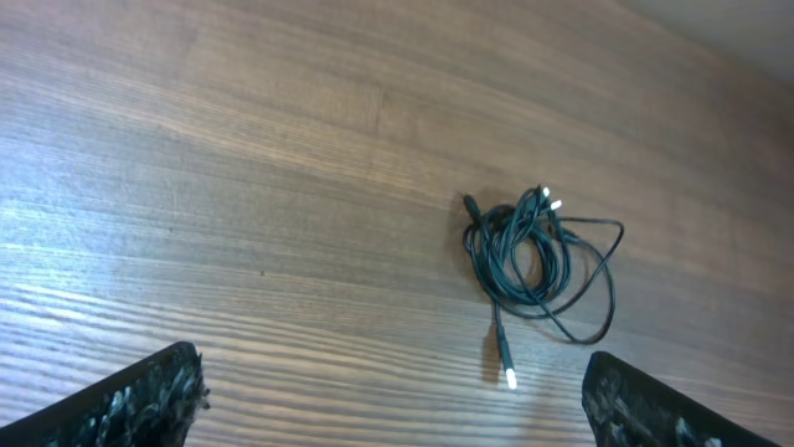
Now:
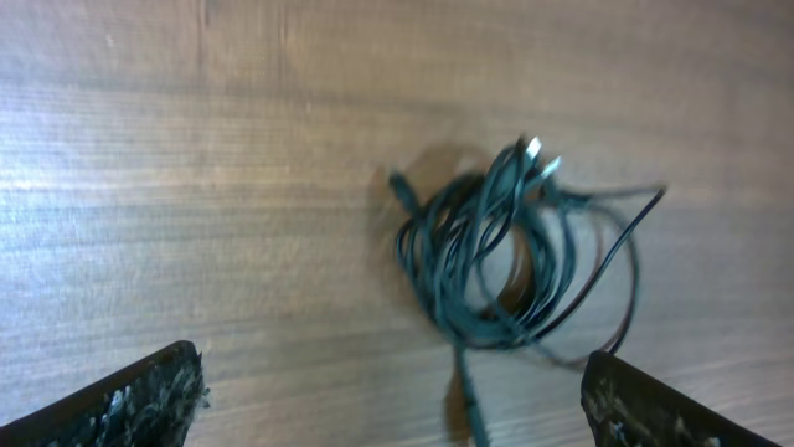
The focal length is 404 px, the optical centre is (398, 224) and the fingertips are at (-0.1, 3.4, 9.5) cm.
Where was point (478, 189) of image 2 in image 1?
[512, 211]
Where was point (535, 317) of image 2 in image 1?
[547, 297]
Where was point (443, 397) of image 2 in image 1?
[484, 336]
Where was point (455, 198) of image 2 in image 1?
[497, 217]
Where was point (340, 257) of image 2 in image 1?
[432, 234]
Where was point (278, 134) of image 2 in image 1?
[408, 164]
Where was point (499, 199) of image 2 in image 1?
[524, 216]
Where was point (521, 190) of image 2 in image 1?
[538, 213]
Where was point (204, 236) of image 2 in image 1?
[365, 204]
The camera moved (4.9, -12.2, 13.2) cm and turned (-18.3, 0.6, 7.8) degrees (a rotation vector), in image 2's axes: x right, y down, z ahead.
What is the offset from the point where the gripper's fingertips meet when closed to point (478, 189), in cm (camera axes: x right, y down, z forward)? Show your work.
In image 1: (512, 211)
Lens distortion: small
Corrected for the turn = (512, 211) rotated by (18.3, -0.6, -7.8) degrees = (503, 60)
Shift in y = 60 - 189 = -129 px
Pixels from centre = 60 - 224 = -164 px
Depth = (focal length · move down - pixels from centre · move ahead) / shift = (404 · (-12.2) - (-164) · 13.2) / (-129) = (-4928.8 - (-2164.8)) / (-129) = -2764 / (-129) = 21.4 cm
Right of the camera = (x - centre x) · depth / focal length = (478 - 398) · 21.4 / 404 = 4.2 cm
Down from the camera = (y - centre y) · depth / focal length = (189 - 224) · 21.4 / 404 = -1.9 cm
From the fingertips = (right, down, depth) - fingertips = (4.2, -1.9, 21.4) - (-0.1, 3.4, 9.5) = (4.3, -5.3, 11.9) cm
Between the fingers? no
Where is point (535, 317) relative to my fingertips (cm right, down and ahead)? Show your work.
In image 1: (547, 297)
Lens distortion: small
Corrected for the turn = (547, 297) rotated by (18.3, -0.6, -7.8) degrees = (542, 147)
Shift in y = 147 - 317 = -170 px
Pixels from centre = 147 - 224 = -77 px
Depth = (focal length · move down - pixels from centre · move ahead) / shift = (404 · (-12.2) - (-77) · 13.2) / (-170) = (-4928.8 - (-1016.4)) / (-170) = -3912.4 / (-170) = 23.0 cm
Right of the camera = (x - centre x) · depth / focal length = (535 - 398) · 23.0 / 404 = 7.8 cm
Down from the camera = (y - centre y) · depth / focal length = (317 - 224) · 23.0 / 404 = 5.3 cm
From the fingertips = (right, down, depth) - fingertips = (7.8, 5.3, 23.0) - (-0.1, 3.4, 9.5) = (7.9, 1.9, 13.5) cm
Between the fingers? no
